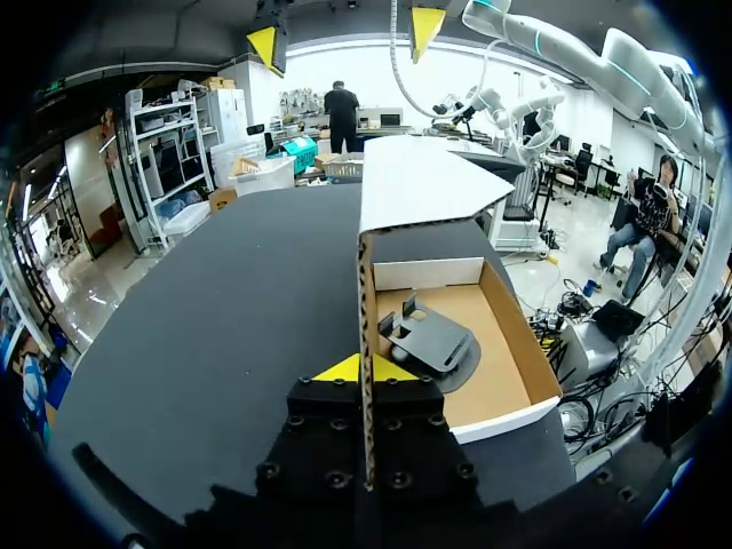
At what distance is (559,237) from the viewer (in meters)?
1.980

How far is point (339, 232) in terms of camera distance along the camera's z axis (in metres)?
0.422

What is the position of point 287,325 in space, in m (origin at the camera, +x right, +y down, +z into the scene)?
(-0.089, 0.063, 0.253)

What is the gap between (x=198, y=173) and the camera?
9.274 feet

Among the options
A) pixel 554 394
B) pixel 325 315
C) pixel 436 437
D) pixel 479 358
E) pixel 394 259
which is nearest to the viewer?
pixel 436 437

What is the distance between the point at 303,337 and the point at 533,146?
1.830m

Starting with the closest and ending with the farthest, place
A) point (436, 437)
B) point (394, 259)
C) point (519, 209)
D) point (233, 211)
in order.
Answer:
point (436, 437) < point (394, 259) < point (233, 211) < point (519, 209)

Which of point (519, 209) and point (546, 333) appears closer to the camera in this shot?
point (546, 333)

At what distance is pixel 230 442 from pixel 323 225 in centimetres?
38.6

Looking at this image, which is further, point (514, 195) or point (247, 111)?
point (247, 111)

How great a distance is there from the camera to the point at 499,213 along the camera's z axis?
1.347 meters

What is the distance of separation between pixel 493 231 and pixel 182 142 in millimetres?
4215

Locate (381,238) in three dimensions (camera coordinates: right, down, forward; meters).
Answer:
(0.022, -0.051, 0.399)

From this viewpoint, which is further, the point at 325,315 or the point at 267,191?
the point at 267,191

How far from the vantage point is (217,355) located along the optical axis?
21.7cm

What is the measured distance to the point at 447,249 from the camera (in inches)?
14.34

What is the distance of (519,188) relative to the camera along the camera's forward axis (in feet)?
5.125

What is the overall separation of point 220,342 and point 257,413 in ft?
0.347

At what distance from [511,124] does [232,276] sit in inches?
57.00

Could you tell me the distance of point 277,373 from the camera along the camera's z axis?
20.3 centimetres

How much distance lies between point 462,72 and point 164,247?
18.667 ft

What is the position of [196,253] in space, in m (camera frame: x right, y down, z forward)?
(-0.355, -0.033, 0.408)

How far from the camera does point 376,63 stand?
3.440 m
